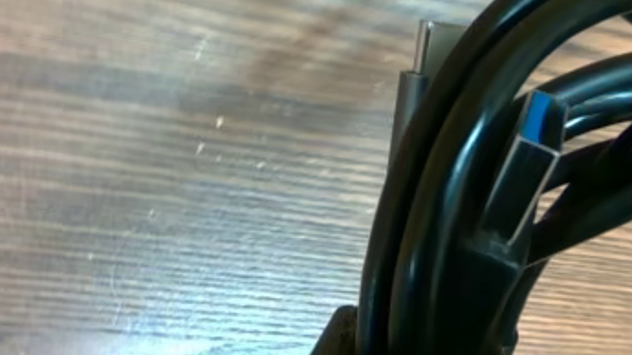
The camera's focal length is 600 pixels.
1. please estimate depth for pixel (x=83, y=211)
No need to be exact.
Roughly 0.21m
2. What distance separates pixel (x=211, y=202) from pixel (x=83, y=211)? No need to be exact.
Roughly 0.04m
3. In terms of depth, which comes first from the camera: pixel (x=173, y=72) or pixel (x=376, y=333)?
Pixel (x=376, y=333)
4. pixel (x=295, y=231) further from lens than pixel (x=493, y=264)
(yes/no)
Yes
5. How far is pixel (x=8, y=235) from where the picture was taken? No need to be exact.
Roughly 0.21m
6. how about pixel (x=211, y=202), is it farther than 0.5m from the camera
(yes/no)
No
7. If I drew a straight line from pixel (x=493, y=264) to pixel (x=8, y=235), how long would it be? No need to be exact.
Roughly 0.18m
